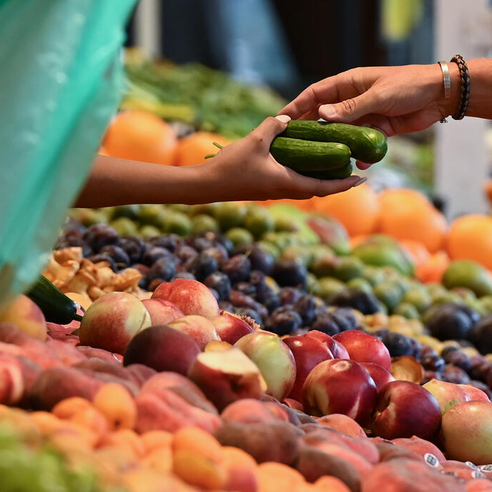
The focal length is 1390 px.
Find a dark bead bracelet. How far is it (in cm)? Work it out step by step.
Pixel: (462, 89)
Edge pixels: (462, 57), (462, 118)
Span in the image = 118 - 57 = 61 px
Real span ≈ 5.9 cm
Depth = focal length × real span / span in the image = 1390 × 5.9 / 61 = 134.4 cm
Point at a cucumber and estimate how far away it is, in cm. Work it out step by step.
Pixel: (342, 134)
Edge pixels: (287, 124), (387, 148)
Span in the image = √((387 - 287)² + (148 - 124)²) = 103 px
Real span ≈ 9.2 cm
Depth = focal length × real span / span in the image = 1390 × 9.2 / 103 = 124.2 cm
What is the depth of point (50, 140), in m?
0.89
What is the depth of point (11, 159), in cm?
87.0
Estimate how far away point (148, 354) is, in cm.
101.6
